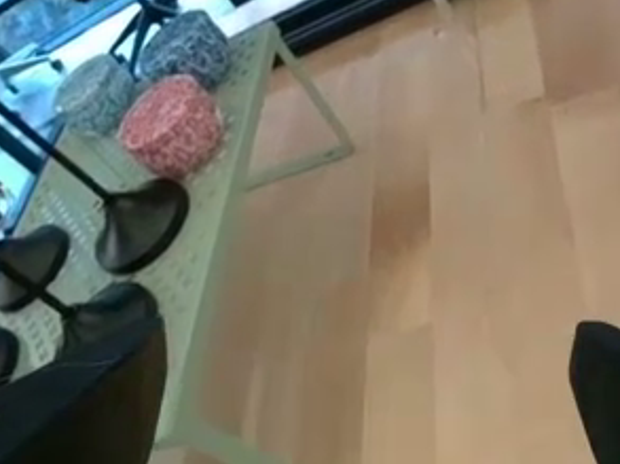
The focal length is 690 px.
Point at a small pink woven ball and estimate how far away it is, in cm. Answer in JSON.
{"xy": [172, 130], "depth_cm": 40.9}
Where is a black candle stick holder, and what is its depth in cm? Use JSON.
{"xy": [149, 210], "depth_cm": 40.9}
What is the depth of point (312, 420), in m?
0.45
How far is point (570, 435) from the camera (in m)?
0.35
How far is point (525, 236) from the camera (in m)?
0.44
